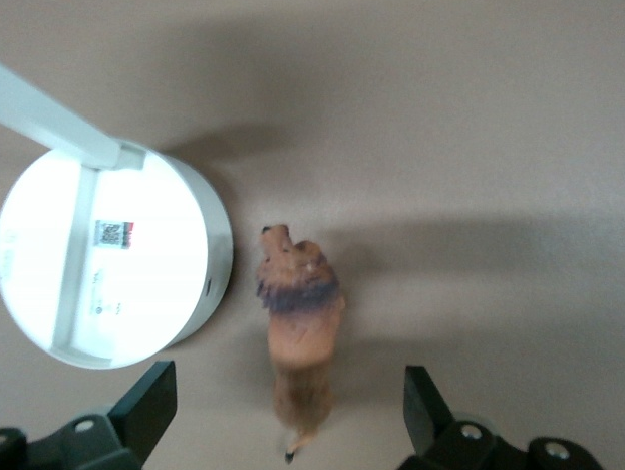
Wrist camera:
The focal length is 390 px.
Prompt: distance from camera to point <80, 455>, in meters? Roughly is fine. Reply in plain English.
Response: Around 0.09 m.

Prompt: Now determine: point <409, 299> or point <5, 323>, which is farther from the camera? Reply in plain English.
Response: Point <5, 323>, it's more distant.

Prompt: In terms of depth, which comes first from the camera: point <423, 292> or point <294, 264>? Reply in plain English.
Response: Point <294, 264>, I think.

